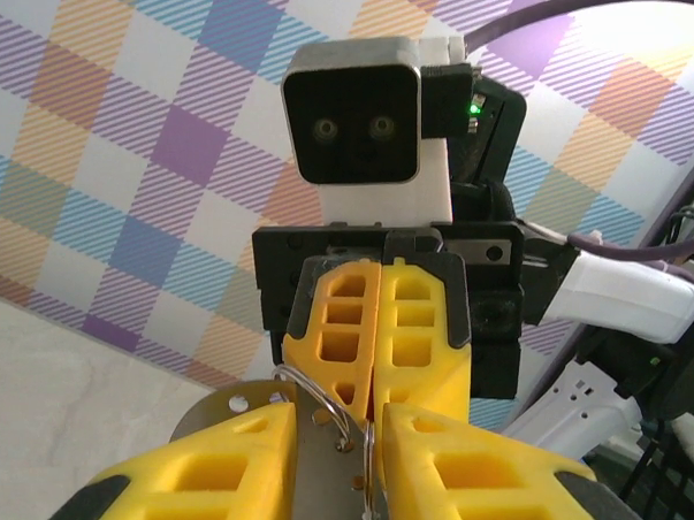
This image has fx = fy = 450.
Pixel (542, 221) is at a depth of 0.700m.
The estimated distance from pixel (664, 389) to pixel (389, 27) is 0.523m.
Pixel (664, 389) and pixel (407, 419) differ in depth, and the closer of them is pixel (407, 419).
